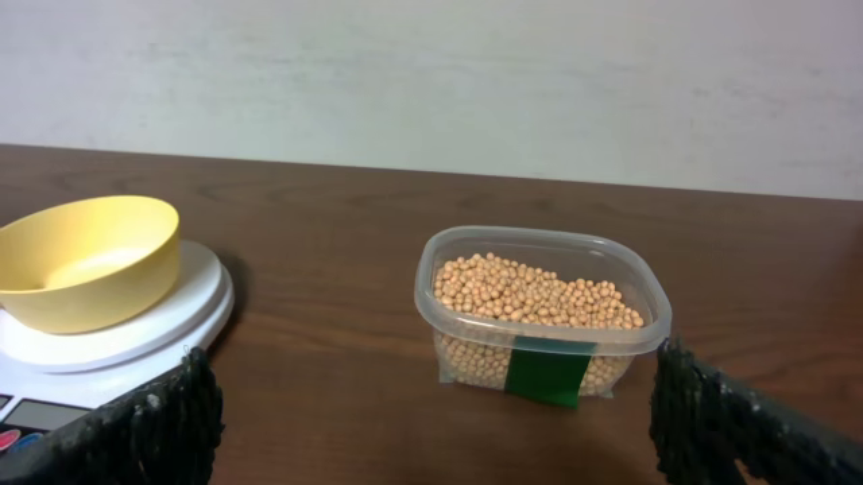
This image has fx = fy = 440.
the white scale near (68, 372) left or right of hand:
left
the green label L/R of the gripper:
right
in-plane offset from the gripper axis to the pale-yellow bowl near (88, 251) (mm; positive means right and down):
[-260, 73]
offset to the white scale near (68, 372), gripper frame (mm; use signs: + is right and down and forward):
[-222, 113, 135]
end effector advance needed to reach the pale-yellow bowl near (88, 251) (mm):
223
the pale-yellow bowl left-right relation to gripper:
left
